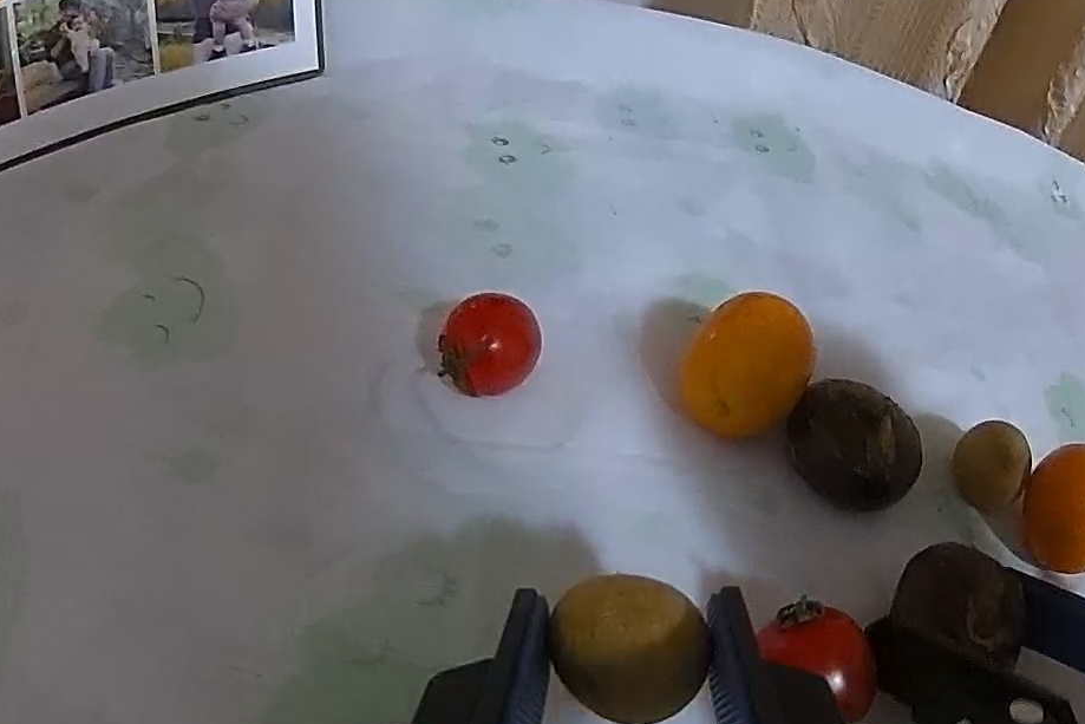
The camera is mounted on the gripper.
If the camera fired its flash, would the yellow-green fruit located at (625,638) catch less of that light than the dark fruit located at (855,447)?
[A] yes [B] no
[B] no
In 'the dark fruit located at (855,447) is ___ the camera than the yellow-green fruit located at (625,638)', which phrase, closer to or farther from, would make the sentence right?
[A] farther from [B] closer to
[A] farther from
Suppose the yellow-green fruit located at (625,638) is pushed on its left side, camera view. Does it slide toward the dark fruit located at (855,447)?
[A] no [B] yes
[B] yes
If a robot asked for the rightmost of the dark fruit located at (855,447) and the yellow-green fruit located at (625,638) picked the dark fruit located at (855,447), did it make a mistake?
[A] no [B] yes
[A] no
